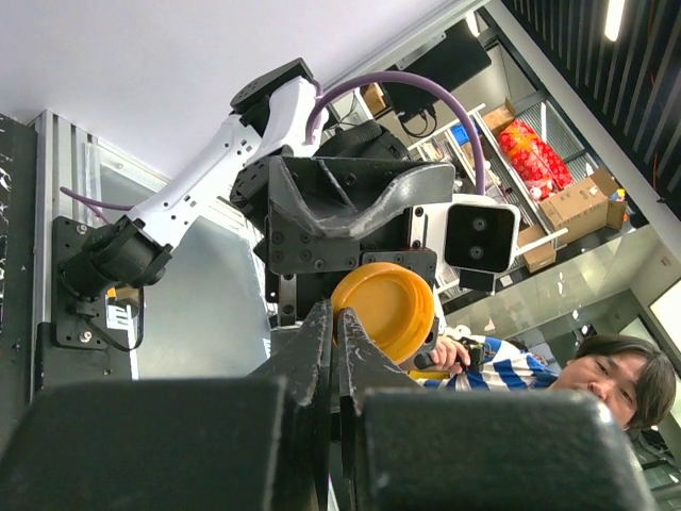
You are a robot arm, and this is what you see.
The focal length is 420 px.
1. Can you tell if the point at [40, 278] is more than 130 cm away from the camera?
no
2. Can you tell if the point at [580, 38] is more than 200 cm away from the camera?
yes
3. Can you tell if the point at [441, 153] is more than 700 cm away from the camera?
no
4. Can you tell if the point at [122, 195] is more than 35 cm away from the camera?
yes
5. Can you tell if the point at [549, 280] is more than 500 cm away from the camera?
no
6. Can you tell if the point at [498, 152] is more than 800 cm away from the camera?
no
